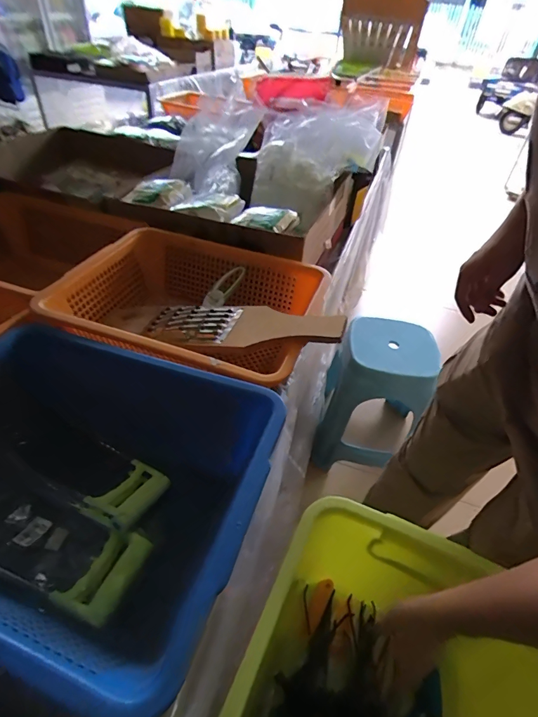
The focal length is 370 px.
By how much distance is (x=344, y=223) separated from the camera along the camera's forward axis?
39.40 inches

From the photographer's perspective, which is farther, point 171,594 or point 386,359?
point 386,359

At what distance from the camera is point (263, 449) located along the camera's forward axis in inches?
14.24

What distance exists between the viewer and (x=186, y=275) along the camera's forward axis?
2.300 feet

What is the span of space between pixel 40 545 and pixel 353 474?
1038 mm

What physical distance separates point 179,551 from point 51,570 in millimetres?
129

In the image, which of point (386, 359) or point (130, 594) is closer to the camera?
point (130, 594)

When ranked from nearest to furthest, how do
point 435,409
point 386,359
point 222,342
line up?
1. point 222,342
2. point 435,409
3. point 386,359

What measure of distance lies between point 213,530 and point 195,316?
28.5 cm

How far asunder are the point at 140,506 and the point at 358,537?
0.533m

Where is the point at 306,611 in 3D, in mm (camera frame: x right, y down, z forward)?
(71, 479, 708)

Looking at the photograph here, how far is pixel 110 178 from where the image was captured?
109.3 cm

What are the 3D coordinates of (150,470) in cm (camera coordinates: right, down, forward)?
(-14.2, 13.4, 45.0)

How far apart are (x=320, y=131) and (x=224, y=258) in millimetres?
560

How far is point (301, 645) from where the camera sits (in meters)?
0.660

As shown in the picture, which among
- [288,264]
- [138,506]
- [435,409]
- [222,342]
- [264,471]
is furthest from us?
[435,409]

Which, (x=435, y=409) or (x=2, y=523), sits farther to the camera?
(x=435, y=409)

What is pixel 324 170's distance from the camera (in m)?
0.917

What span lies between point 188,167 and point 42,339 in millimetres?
578

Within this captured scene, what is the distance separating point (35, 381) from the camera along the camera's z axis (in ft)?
1.546

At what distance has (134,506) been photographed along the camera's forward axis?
39.7 cm

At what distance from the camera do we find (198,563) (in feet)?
1.273

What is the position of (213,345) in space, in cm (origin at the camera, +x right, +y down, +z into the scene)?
(-7.4, -1.7, 49.9)
